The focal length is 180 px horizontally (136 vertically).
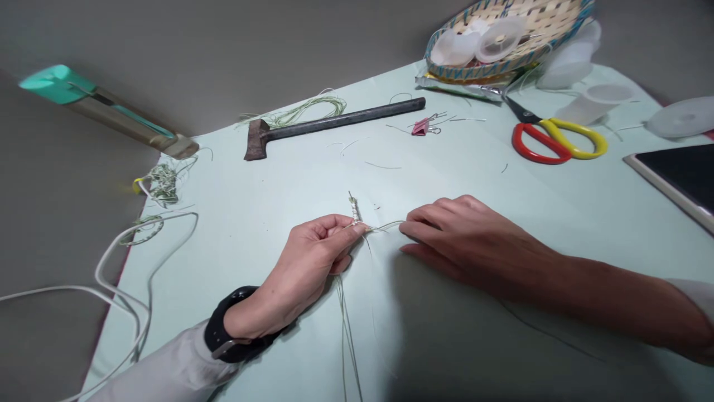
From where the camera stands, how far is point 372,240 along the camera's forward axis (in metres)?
0.210

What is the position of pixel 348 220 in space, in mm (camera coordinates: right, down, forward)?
(0, 31, 202)

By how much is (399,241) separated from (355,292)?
8.7cm

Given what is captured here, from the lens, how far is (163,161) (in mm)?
385

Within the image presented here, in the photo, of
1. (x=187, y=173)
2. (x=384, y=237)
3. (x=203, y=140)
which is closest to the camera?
(x=384, y=237)

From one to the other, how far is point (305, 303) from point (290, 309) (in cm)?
1.4

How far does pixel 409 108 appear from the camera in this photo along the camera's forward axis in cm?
29.0

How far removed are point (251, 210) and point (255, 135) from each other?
0.185 m

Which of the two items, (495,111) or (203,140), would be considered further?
(203,140)

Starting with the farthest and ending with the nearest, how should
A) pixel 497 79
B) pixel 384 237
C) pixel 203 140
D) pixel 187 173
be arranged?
pixel 203 140, pixel 187 173, pixel 497 79, pixel 384 237

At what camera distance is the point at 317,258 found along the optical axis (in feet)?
0.469

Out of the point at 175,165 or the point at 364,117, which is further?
the point at 175,165

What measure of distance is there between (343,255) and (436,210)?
0.111 meters

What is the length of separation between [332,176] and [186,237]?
261mm

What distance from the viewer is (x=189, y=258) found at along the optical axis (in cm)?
25.1

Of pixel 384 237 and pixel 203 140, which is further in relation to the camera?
pixel 203 140

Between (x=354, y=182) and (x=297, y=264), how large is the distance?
0.531 feet

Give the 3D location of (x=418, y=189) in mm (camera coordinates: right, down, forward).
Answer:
(93, -20, 232)

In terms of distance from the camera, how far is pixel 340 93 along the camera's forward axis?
1.164ft

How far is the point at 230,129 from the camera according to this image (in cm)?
38.2

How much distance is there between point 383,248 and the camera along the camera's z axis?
0.203 m

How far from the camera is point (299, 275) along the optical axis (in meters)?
0.135

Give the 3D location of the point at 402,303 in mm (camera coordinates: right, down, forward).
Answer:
(53, 135, 173)
